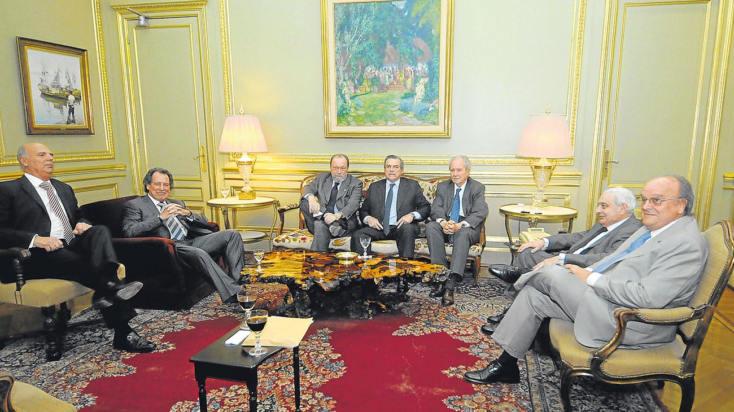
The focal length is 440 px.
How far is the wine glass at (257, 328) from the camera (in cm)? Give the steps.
Endpoints: (257, 309), (254, 356)
True span ≈ 21.3 cm
Span in pixels = sqrt((257 - 254)^2 + (356 - 309)^2) = 47 px
Depth = focal length * true span / span in pixels = 440 * 21.3 / 47 = 199.4 cm
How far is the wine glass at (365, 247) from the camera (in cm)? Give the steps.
Endpoints: (365, 237), (367, 258)
True span ≈ 18.2 cm
Span in pixels = sqrt((367 - 365)^2 + (258 - 237)^2) = 21 px
Depth = focal length * true span / span in pixels = 440 * 18.2 / 21 = 381.3 cm
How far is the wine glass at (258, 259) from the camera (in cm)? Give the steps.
Endpoints: (262, 249), (258, 272)
True span ≈ 18.7 cm
Span in pixels = sqrt((262 - 258)^2 + (272 - 249)^2) = 23 px
Depth = focal length * true span / span in pixels = 440 * 18.7 / 23 = 357.7 cm
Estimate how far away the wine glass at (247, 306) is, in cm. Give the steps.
Endpoints: (247, 290), (247, 329)
True span ≈ 19.7 cm
Span in pixels = 329 - 290 = 39 px
Depth = focal length * true span / span in pixels = 440 * 19.7 / 39 = 222.3 cm
